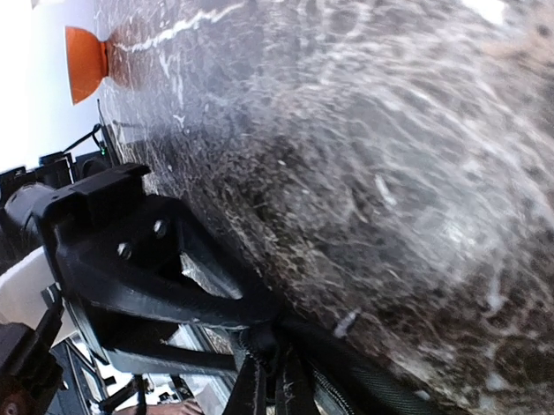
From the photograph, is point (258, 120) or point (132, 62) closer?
point (258, 120)

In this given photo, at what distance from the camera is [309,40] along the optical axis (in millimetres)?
64

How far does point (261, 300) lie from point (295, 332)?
0.017 m

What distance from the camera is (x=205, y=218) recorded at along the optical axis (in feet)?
0.504

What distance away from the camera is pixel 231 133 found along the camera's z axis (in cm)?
10.6

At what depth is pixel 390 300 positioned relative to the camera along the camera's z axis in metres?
0.067

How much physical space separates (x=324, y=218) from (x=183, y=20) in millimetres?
108

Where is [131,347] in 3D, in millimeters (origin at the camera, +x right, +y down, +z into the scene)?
(-64, 62, 113)

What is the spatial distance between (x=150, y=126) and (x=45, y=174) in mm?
293

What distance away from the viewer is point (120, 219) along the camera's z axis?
0.407 feet

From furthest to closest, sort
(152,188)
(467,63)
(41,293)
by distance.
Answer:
(152,188)
(41,293)
(467,63)

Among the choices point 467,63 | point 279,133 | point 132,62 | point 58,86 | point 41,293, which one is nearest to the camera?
point 467,63

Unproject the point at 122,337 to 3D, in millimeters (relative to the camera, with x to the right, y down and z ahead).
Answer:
(-71, 60, 117)

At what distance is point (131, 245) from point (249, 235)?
4.9cm

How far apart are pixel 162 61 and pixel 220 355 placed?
0.501 ft

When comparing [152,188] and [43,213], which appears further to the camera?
[152,188]

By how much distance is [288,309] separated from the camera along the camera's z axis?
0.108 meters

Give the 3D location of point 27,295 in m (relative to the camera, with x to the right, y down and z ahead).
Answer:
(-0.110, 0.039, 0.098)

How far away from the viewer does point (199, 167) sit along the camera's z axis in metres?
0.141

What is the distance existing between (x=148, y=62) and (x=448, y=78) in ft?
0.611

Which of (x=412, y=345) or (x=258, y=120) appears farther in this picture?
(x=258, y=120)

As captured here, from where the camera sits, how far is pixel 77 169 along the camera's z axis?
0.407 metres

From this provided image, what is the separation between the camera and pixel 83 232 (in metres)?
0.110
